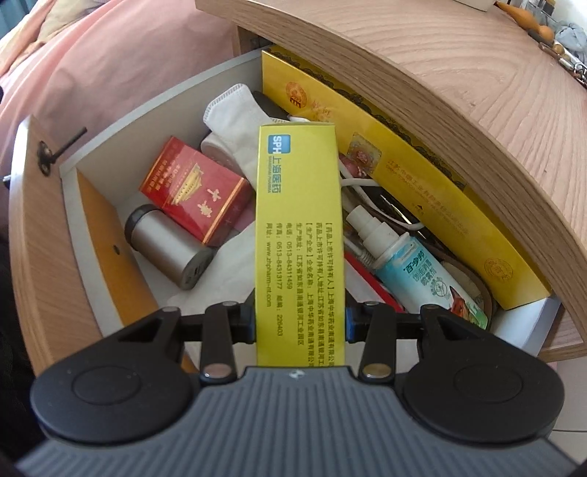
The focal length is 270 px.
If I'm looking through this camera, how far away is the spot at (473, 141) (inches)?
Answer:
Approximately 3.4 in
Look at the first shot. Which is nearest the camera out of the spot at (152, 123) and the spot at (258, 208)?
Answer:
The spot at (258, 208)
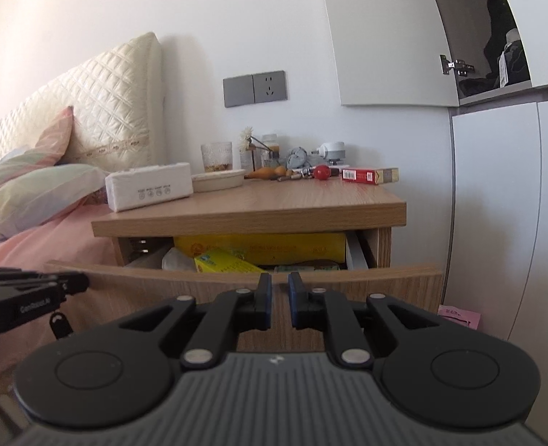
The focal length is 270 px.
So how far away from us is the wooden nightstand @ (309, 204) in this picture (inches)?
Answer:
Approximately 10.7 in
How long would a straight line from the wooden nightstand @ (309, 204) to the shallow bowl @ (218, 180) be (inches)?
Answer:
Approximately 9.9 in
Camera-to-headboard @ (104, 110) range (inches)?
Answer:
Approximately 23.0 in
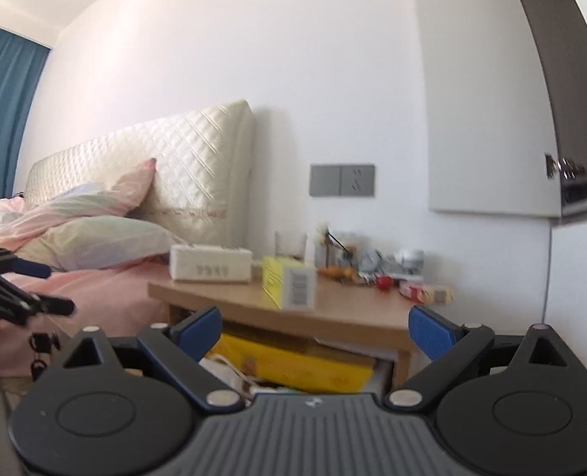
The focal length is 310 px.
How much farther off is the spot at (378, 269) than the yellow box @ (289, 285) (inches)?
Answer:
Approximately 12.5 in
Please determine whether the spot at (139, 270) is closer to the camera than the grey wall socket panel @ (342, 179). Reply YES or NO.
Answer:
YES
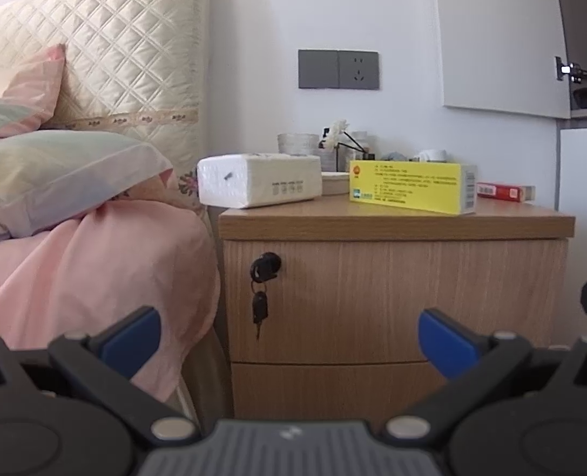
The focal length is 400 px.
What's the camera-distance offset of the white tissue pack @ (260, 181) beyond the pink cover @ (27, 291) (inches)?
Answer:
Approximately 8.0 in
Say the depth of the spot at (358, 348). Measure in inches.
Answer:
Approximately 16.5 in
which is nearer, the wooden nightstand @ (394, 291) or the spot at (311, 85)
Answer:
The wooden nightstand @ (394, 291)
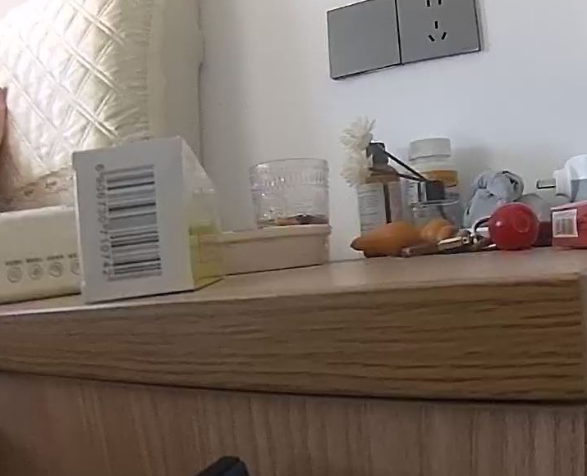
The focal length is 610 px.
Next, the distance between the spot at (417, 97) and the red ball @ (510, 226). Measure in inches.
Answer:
Approximately 12.0 in
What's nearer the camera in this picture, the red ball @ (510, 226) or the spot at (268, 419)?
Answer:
The spot at (268, 419)
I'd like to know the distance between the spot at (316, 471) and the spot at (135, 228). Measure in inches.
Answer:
Approximately 3.8 in
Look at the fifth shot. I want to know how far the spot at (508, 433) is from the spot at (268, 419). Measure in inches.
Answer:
Approximately 2.6 in
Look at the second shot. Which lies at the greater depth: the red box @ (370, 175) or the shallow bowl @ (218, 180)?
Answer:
The shallow bowl
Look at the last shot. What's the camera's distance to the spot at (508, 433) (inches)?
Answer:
Approximately 4.6 in
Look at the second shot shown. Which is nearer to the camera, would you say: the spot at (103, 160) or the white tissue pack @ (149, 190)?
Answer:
The white tissue pack @ (149, 190)
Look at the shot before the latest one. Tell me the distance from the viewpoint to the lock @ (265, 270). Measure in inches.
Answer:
Approximately 15.1 in
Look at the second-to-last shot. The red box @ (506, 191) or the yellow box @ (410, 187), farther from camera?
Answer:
The red box
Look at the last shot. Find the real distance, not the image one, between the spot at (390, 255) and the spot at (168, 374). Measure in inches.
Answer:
Approximately 13.2 in
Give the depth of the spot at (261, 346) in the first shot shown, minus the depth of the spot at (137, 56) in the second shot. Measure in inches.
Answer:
-18.4 in
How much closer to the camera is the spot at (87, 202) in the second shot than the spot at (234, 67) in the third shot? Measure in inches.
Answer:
18.0 in
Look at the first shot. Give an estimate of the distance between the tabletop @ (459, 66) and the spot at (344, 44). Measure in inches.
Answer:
Approximately 2.2 in
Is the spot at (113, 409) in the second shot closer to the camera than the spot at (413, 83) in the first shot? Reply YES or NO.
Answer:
YES
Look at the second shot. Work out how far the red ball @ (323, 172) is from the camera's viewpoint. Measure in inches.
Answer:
Approximately 18.6 in
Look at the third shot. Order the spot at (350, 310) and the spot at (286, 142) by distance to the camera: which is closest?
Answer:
The spot at (350, 310)
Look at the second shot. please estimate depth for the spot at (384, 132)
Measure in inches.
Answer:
Approximately 25.2 in
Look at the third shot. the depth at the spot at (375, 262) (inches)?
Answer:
Approximately 25.9 in
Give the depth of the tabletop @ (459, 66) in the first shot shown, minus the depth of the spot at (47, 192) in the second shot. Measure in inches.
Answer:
-10.6 in
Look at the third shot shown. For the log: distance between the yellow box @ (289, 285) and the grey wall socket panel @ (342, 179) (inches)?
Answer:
Approximately 19.9 in
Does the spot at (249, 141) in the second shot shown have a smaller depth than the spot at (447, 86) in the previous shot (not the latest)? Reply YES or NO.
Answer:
YES
